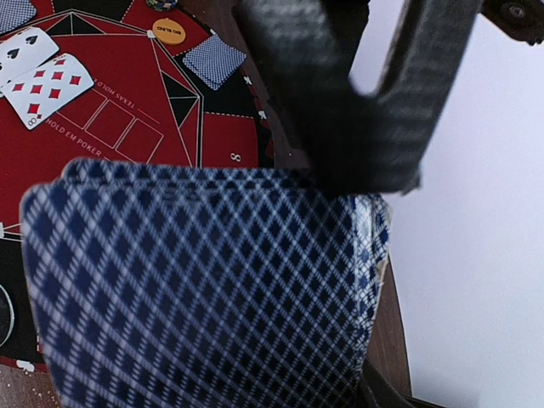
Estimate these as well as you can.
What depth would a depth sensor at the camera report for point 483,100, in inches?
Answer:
15.2
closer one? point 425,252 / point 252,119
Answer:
point 252,119
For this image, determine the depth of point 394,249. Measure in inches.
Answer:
20.3
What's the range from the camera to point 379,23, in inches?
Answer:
20.6
